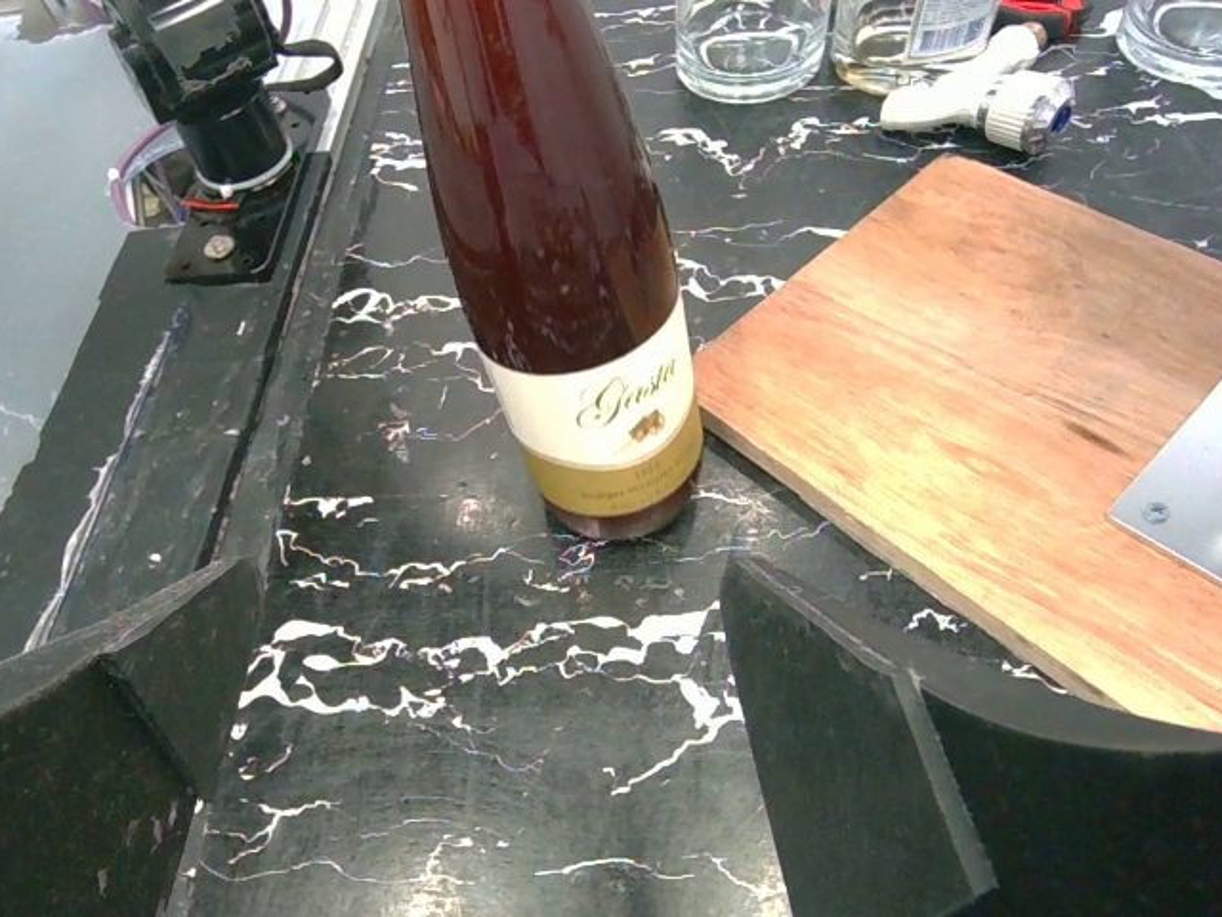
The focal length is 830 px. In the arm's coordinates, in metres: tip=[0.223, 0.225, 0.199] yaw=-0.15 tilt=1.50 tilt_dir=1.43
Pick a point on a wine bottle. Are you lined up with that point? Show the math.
Wine bottle: pixel (550, 218)
Going straight down, the gripper lands at: (562, 820)
Gap right in the image ≈ 0.016 m
Gap up in the image ≈ 0.130 m
Image right, in the arm's axes = (cos(yaw), sin(yaw)) = (cos(-0.15), sin(-0.15)) = (0.989, -0.149)
Image up, in the arm's axes = (-sin(yaw), cos(yaw)) = (0.149, 0.989)
Move = gap right × image right + gap up × image up = 0.016 × (0.989, -0.149) + 0.130 × (0.149, 0.989) = (0.035, 0.126) m
New position = tip + move = (0.223, 0.225) + (0.035, 0.126) = (0.258, 0.351) m
Distance to move = √(0.035² + 0.126²) = 0.131 m
Lined up (within 0.02 m)? 0.131 ≥ 0.02, so no
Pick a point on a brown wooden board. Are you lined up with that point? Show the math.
Brown wooden board: pixel (978, 362)
Going straight down, the gripper lands at: (562, 820)
Gap right in the image ≈ 0.198 m
Gap up in the image ≈ 0.177 m
Image right, in the arm's axes = (cos(yaw), sin(yaw)) = (cos(-0.15), sin(-0.15)) = (0.989, -0.149)
Image up, in the arm's axes = (-sin(yaw), cos(yaw)) = (0.149, 0.989)
Move = gap right × image right + gap up × image up = 0.198 × (0.989, -0.149) + 0.177 × (0.149, 0.989) = (0.222, 0.146) m
New position = tip + move = (0.223, 0.225) + (0.222, 0.146) = (0.445, 0.371) m
Distance to move = √(0.222² + 0.146²) = 0.266 m
Lined up (within 0.02 m)? 0.266 ≥ 0.02, so no
